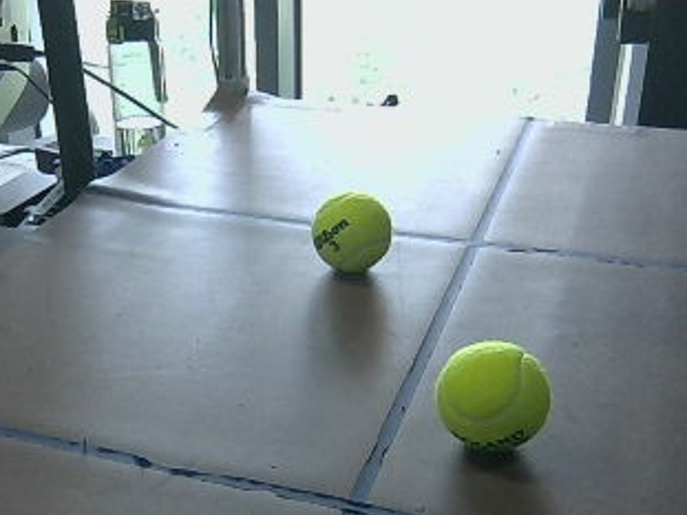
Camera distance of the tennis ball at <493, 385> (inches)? 24.0in
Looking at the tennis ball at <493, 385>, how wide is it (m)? 0.068m
